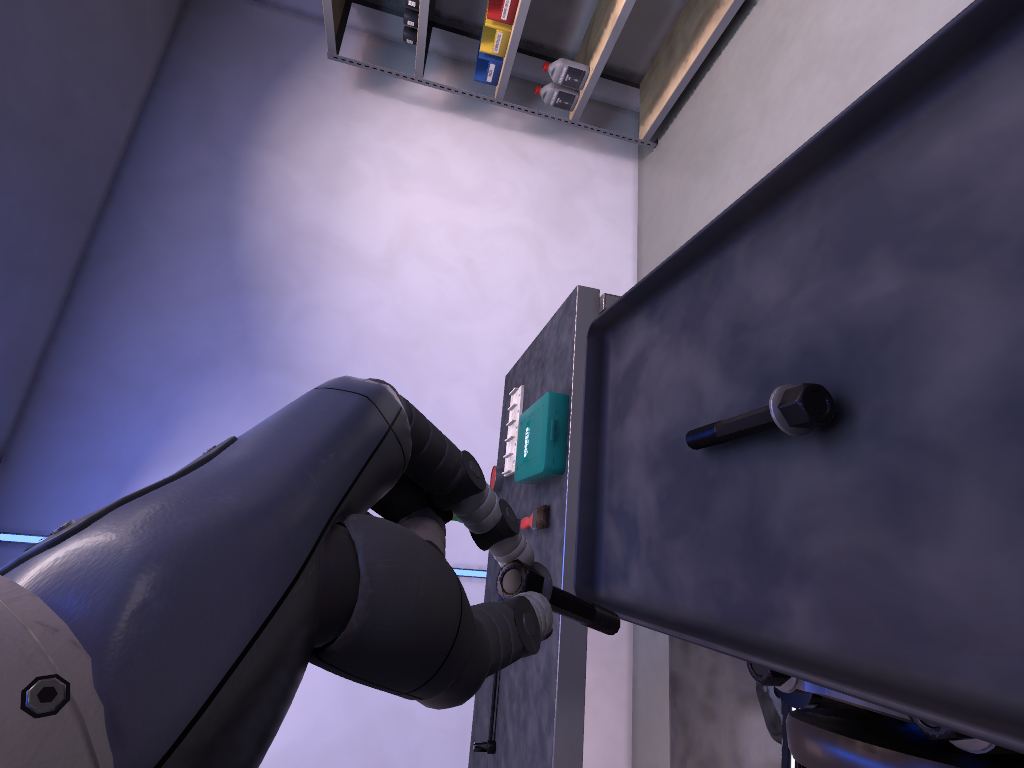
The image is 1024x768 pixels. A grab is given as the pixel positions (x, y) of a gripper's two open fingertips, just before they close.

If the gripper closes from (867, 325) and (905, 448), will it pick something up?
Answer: No

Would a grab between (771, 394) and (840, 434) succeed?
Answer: No

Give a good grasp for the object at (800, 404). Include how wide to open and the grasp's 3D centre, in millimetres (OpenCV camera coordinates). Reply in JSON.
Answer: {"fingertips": [[764, 410], [884, 399]], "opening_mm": 50, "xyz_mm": [111, 8, 182]}

